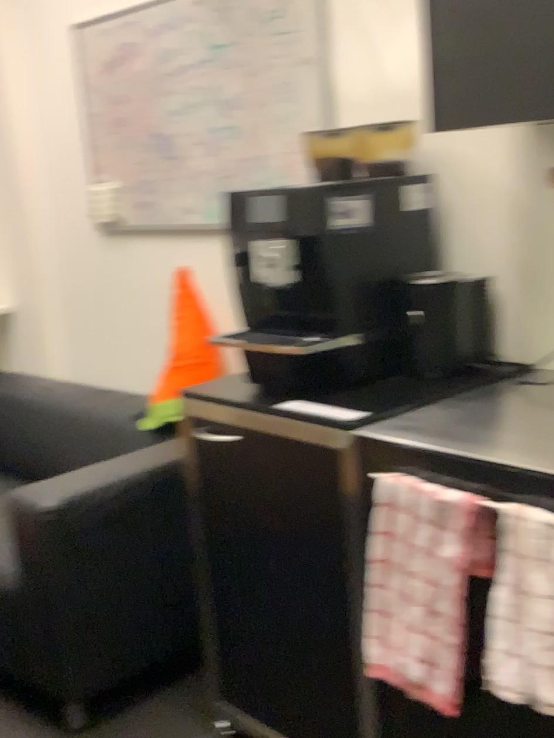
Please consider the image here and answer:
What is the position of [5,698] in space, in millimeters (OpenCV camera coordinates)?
(-759, 920, 2636)

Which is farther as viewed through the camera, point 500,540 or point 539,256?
point 539,256

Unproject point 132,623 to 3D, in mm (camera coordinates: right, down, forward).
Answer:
(-370, 653, 2414)

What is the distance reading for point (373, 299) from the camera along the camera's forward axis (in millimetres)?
2180

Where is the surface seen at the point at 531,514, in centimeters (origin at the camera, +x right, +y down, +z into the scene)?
(39, 22, 145)

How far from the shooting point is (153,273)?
3161 millimetres

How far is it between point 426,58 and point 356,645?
1.11m

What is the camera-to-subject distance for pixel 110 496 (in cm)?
227

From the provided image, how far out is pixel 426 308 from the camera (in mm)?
2156

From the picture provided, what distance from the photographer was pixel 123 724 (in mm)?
2461

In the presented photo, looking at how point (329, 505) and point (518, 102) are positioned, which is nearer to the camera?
point (518, 102)

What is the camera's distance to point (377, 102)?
7.62ft

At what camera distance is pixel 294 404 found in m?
1.93

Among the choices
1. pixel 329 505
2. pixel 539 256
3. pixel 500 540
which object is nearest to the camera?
pixel 500 540

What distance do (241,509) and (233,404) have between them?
23cm

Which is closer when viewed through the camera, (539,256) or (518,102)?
(518,102)

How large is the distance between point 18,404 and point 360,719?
1991 millimetres

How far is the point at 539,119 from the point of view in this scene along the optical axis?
5.48ft

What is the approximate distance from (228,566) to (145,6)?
5.82 feet

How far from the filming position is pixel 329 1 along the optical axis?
96.4 inches

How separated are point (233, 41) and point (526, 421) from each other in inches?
61.0

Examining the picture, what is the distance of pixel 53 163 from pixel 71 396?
3.05 ft

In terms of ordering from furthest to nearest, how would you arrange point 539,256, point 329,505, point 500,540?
point 539,256 > point 329,505 > point 500,540
